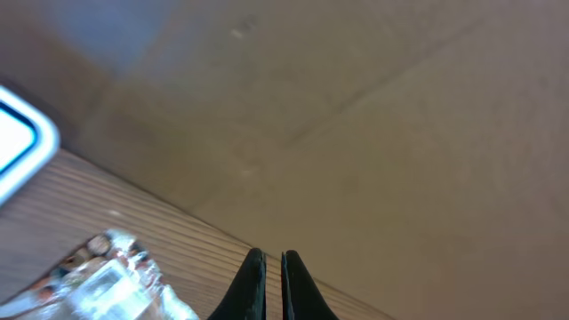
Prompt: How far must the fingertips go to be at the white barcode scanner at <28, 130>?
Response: 0.212 m in a straight line.

